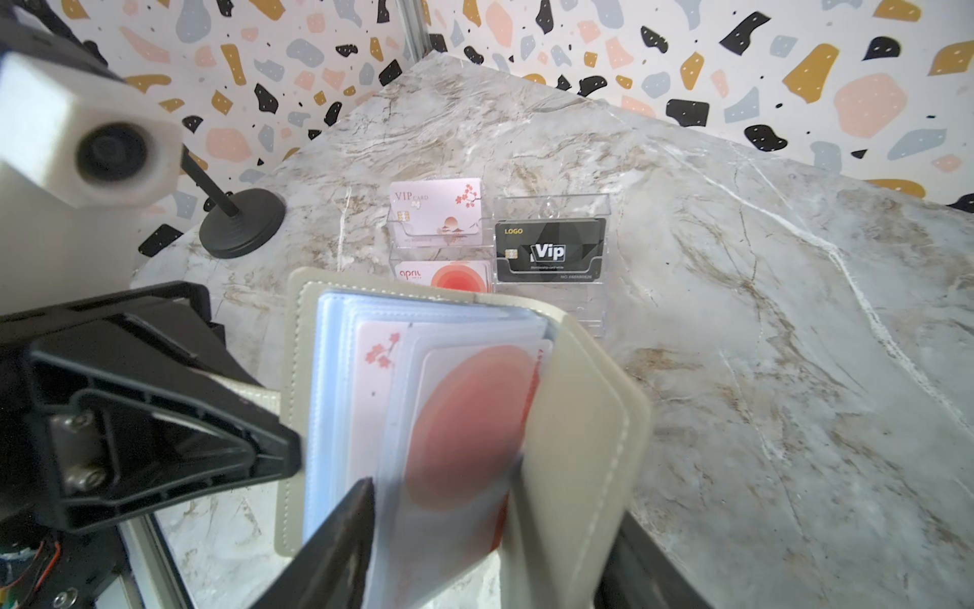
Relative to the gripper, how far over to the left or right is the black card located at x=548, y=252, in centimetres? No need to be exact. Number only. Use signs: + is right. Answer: +6
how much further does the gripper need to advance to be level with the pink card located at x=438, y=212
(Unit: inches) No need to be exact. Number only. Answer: 10
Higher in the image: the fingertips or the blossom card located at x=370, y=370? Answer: the blossom card located at x=370, y=370
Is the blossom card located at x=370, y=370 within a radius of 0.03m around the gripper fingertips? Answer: no
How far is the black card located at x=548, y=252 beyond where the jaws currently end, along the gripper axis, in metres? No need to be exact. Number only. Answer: 0.23
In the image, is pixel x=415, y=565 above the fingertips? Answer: no
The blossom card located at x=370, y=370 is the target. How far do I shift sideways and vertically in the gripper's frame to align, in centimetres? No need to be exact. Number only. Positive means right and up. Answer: -3, +3
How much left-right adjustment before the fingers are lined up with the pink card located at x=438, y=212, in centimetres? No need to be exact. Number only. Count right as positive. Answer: -4
